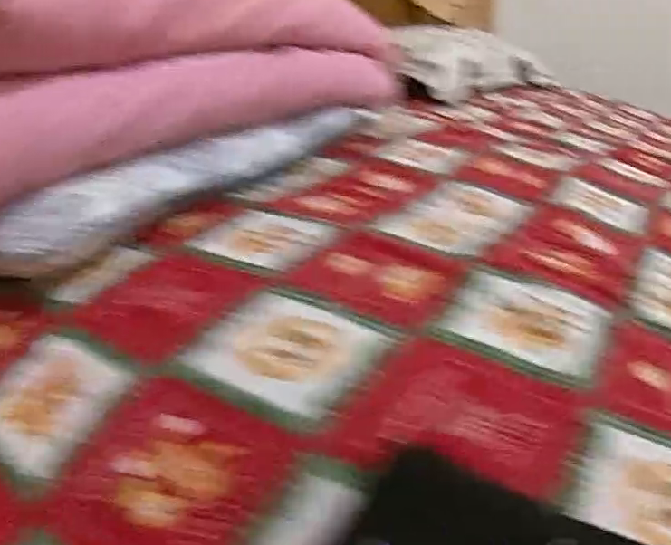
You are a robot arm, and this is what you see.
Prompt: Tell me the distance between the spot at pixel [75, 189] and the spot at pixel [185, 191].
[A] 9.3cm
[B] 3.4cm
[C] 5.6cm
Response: A

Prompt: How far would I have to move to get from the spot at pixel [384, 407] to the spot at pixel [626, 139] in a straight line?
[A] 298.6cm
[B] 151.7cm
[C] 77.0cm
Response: C

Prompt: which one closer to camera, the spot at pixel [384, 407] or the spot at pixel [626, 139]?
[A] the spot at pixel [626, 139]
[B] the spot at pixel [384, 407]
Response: B

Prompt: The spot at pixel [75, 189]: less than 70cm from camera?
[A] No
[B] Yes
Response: B

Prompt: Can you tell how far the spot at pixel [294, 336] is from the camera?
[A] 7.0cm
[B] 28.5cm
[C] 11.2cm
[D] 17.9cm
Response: B

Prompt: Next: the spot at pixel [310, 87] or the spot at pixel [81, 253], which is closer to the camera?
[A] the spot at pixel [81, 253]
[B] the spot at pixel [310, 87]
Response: A

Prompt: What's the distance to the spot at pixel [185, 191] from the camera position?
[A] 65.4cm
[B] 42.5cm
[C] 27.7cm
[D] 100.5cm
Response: B

